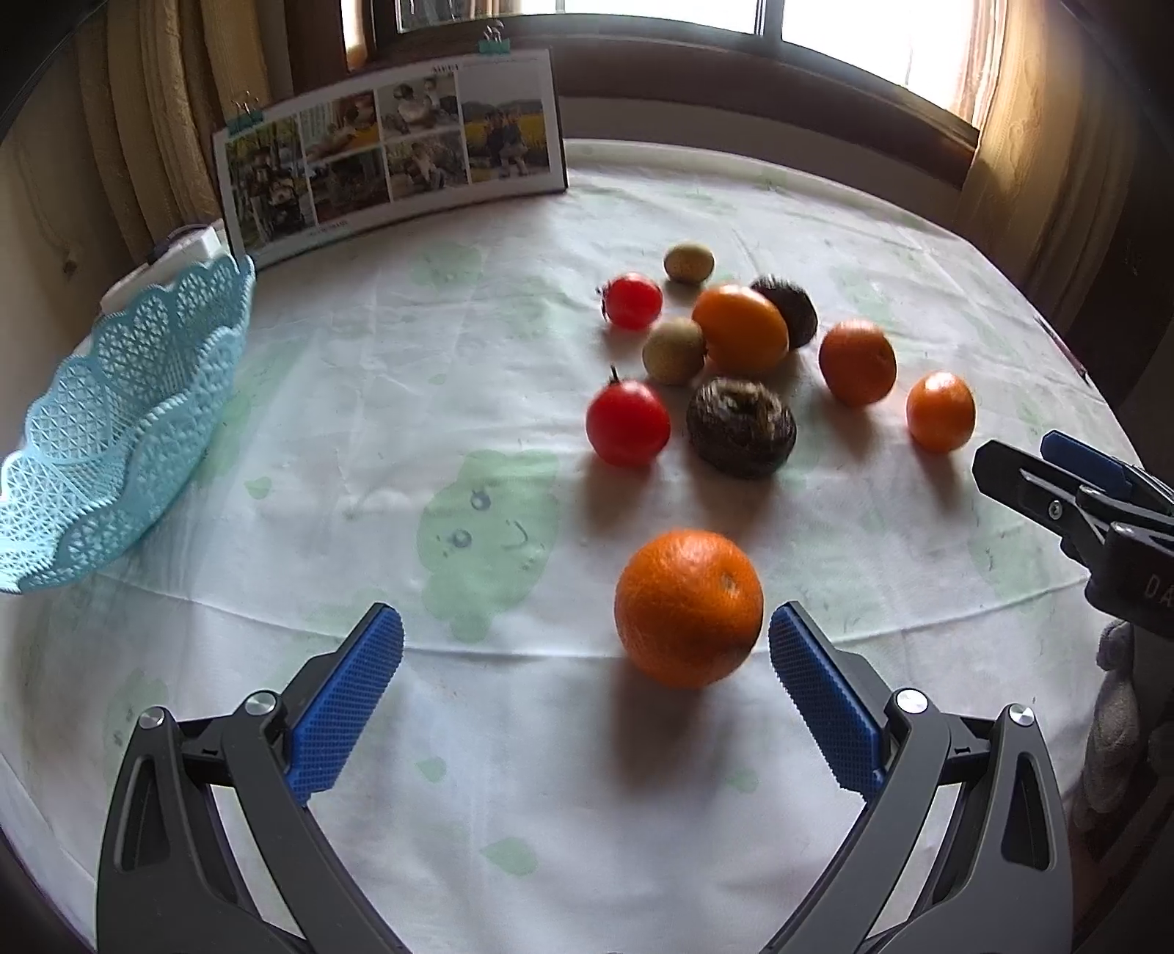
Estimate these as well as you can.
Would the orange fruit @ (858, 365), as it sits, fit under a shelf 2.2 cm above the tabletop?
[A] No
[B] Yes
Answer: [A]
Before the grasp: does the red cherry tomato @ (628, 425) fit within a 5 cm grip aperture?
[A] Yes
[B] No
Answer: [A]
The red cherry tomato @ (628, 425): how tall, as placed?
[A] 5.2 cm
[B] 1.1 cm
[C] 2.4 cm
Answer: [C]
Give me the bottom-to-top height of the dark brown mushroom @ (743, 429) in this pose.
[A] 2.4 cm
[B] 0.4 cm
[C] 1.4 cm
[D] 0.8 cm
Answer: [A]
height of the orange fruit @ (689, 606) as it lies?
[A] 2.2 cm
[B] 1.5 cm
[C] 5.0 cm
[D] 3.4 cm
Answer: [D]
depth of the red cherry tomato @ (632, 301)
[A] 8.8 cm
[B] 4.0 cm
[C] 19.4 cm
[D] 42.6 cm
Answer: [C]
